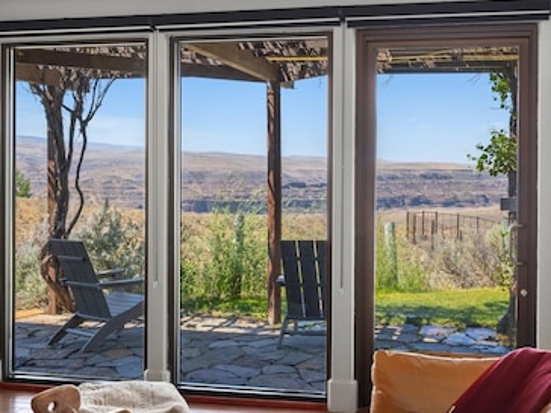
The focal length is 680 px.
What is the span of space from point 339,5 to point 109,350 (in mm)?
2678

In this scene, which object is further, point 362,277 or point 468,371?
point 362,277

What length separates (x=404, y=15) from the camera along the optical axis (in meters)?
3.89

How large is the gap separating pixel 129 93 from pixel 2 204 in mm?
1158

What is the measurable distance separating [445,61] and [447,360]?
2.01 metres

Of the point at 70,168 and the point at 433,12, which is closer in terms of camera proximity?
the point at 433,12

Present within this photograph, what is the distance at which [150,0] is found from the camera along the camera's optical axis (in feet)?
14.4

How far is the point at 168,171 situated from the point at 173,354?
1182 mm

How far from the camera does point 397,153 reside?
413cm

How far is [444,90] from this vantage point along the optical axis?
13.3 feet

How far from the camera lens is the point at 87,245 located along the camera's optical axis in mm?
4699

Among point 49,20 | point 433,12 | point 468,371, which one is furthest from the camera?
point 49,20

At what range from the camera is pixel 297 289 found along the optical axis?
14.2 ft

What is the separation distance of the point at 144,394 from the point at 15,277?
2.06 meters

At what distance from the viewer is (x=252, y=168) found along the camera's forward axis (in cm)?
436

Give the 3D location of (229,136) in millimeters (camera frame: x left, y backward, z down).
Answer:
(289, -4399, -444)

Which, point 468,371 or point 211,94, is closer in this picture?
point 468,371

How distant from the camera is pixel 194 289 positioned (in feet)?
14.8

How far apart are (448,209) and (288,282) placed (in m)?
1.10

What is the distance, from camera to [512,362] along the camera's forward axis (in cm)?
248

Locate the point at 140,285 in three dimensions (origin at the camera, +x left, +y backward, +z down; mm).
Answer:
(876, -4588, 513)

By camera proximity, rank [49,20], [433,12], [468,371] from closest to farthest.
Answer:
[468,371]
[433,12]
[49,20]

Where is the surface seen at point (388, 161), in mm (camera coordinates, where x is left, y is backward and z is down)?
(-689, -4132, -278)
